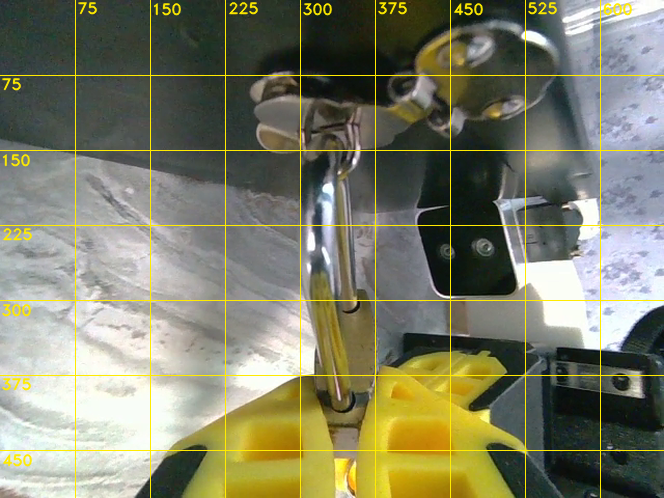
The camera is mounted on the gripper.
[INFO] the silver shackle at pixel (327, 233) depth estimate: 2.3 inches.
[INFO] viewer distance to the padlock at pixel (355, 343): 3.2 inches.
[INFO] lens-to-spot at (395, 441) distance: 2.8 inches.
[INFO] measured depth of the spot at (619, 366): 5.6 inches.
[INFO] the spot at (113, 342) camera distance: 3.4 inches.
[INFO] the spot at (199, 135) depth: 3.0 inches.
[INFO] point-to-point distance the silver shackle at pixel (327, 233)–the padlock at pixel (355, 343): 1.2 inches.
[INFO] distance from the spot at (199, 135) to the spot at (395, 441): 2.6 inches.
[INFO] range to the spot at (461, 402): 4.7 inches.
